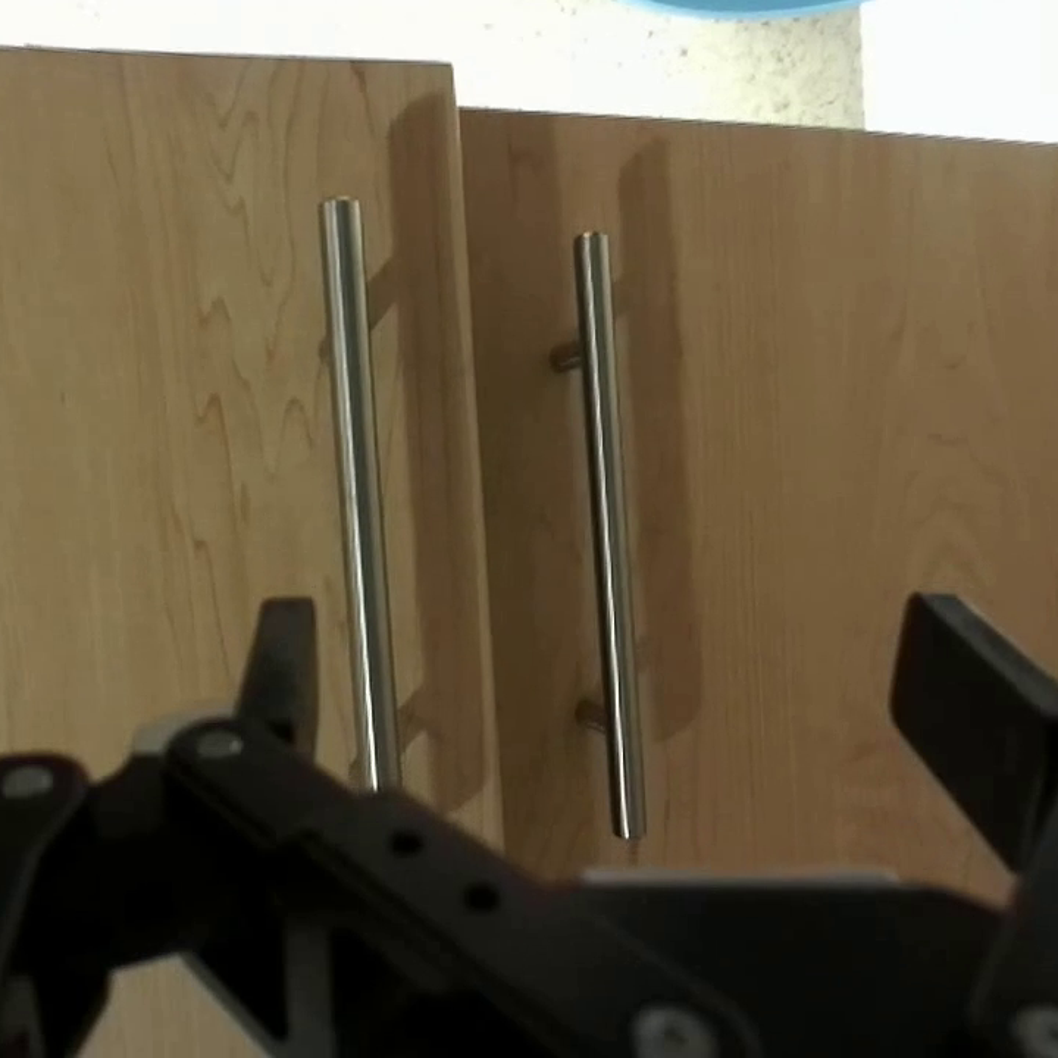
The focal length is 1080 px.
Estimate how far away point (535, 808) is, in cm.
38.6
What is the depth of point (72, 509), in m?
0.330
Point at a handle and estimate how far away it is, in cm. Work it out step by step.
Location: (591, 354)
Edges: (576, 239), (619, 836)
Size in pixels = √((619 - 576)² + (836 - 239)²) = 599 px
Actual size ≈ 20.2 cm
Depth = focal length · actual size / size in pixels = 1080 · 20.2 / 599 = 36.4 cm
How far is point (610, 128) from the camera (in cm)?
39.6
